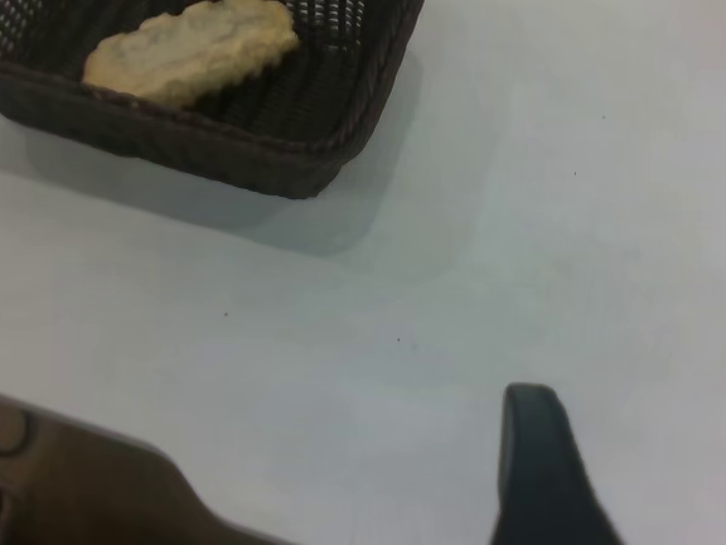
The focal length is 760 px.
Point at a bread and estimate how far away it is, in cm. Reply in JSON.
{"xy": [192, 47], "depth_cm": 51.0}
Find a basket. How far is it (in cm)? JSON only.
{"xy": [348, 128], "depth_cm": 42.3}
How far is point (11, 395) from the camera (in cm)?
44.3
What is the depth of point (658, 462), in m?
0.432
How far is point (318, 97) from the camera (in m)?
0.546
